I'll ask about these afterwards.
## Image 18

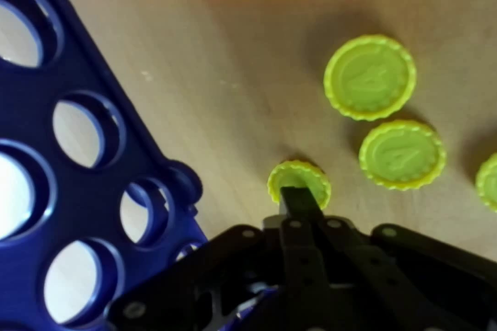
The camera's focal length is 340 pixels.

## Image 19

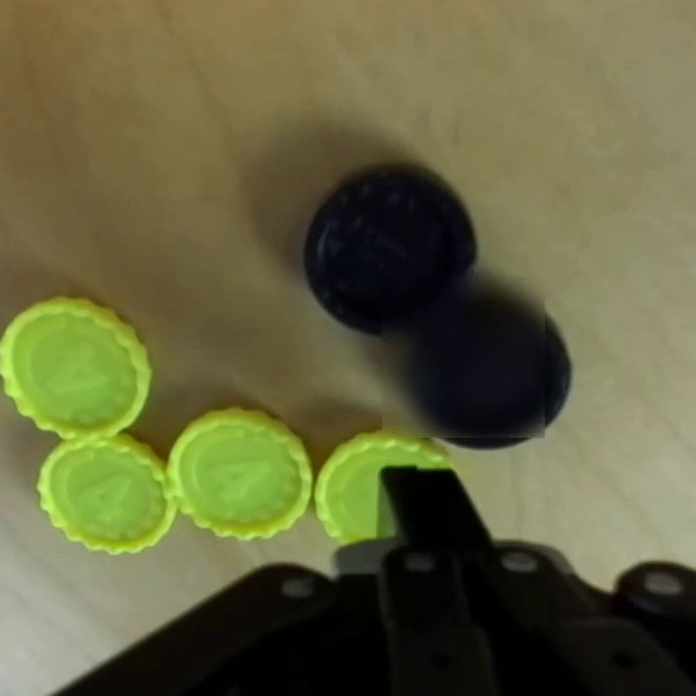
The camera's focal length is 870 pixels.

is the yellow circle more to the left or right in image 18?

right

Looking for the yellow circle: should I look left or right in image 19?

left

